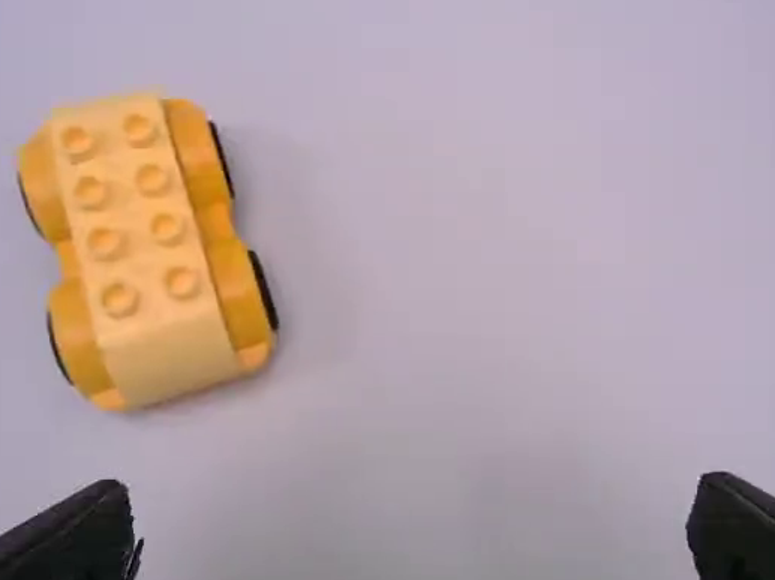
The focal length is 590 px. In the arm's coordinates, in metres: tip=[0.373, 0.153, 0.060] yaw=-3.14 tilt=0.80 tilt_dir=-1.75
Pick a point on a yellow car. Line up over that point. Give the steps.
Yellow car: pixel (161, 306)
Spot straight below the gripper: (360, 502)
Gap right in the picture ≈ -0.058 m
Gap up in the picture ≈ 0.051 m
Picture right, in the arm's axes = (cos(yaw), sin(yaw)) = (cos(-3.14), sin(-3.14)) = (-1.000, -0.002)
Picture up, in the arm's axes = (-sin(yaw), cos(yaw)) = (0.002, -1.000)
Move = gap right * picture right + gap up * picture up = -0.058 * (-1.000, -0.002) + 0.051 * (0.002, -1.000) = (0.058, -0.051) m
New position = tip + move = (0.373, 0.153) + (0.058, -0.051) = (0.431, 0.102) m
Length of the move = sqrt(0.058^2 + (-0.051)^2) = 0.077 m
Lined up before moving (within 0.02 m)? 0.077 >= 0.02, so no
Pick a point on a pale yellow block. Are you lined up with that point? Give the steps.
Pale yellow block: pixel (137, 246)
Spot straight below the gripper: (360, 502)
Gap right in the picture ≈ -0.066 m
Gap up in the picture ≈ 0.067 m
Picture right, in the arm's axes = (cos(yaw), sin(yaw)) = (cos(-3.14), sin(-3.14)) = (-1.000, -0.002)
Picture up, in the arm's axes = (-sin(yaw), cos(yaw)) = (0.002, -1.000)
Move = gap right * picture right + gap up * picture up = -0.066 * (-1.000, -0.002) + 0.067 * (0.002, -1.000) = (0.066, -0.067) m
New position = tip + move = (0.373, 0.153) + (0.066, -0.067) = (0.439, 0.086) m
Length of the move = sqrt(0.066^2 + (-0.067)^2) = 0.094 m
Lined up (within 0.02 m)? 0.094 >= 0.02, so no
